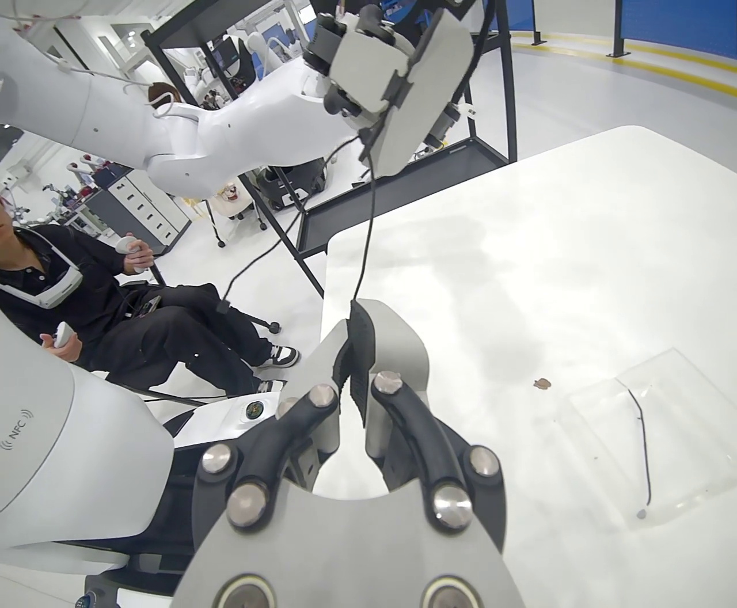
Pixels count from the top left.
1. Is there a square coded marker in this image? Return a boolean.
False
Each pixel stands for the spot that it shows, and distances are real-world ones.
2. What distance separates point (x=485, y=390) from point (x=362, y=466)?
14.1 cm.
